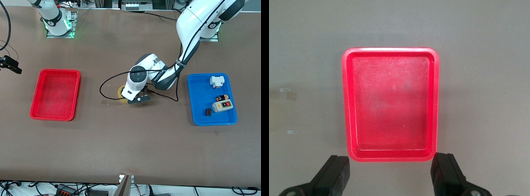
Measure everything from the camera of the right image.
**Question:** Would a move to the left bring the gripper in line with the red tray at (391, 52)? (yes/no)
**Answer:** yes

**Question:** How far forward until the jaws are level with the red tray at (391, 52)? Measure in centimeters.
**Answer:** 36.0 centimeters

